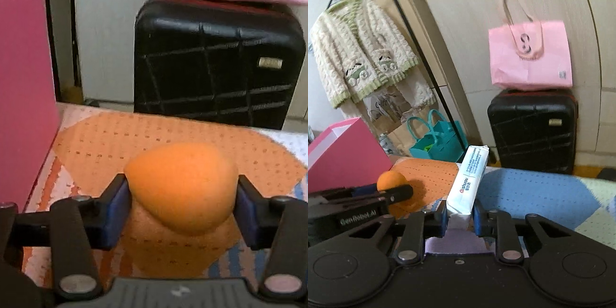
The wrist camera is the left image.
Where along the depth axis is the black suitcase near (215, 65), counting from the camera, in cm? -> 67.1 cm.
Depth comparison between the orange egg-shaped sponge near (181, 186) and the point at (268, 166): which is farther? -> The point at (268, 166).
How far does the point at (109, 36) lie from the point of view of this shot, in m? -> 0.906 m.
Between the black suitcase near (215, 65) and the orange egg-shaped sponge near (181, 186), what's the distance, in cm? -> 57.8 cm.
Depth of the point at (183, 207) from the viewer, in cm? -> 13.6 cm.
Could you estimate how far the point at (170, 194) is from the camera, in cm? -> 13.8 cm.
